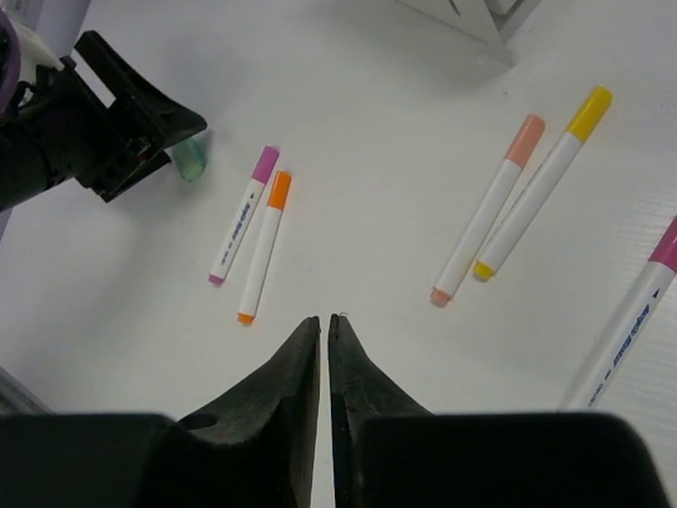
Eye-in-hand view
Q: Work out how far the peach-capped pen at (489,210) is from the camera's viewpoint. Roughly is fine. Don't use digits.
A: Two hundred eighty-five millimetres.
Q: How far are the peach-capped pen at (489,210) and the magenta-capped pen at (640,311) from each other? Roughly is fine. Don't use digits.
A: Ninety-four millimetres.
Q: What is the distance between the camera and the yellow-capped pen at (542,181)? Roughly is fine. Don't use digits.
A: Two hundred seventy-two millimetres.
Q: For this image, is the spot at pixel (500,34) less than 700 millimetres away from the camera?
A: Yes.
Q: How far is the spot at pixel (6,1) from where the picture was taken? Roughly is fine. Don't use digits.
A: Three hundred sixty millimetres.
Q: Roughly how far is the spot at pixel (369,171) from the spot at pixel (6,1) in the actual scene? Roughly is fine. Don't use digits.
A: Two hundred ninety-one millimetres.
